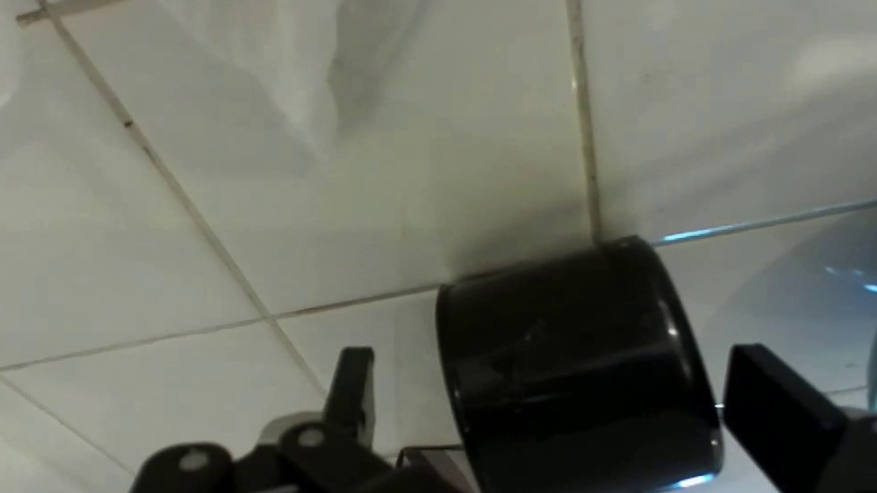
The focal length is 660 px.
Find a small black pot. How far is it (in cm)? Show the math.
Location: (580, 391)
Endpoints: (454, 414), (697, 351)
Size in the image = √((697 − 454)² + (414 − 351)²) = 251 px
True size ≈ 5.8 cm
Distance = focal length × true size / size in the image = 660 × 5.8 / 251 = 15.3 cm
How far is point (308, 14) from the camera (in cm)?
12.7
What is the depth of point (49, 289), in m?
0.219
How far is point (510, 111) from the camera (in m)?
0.167
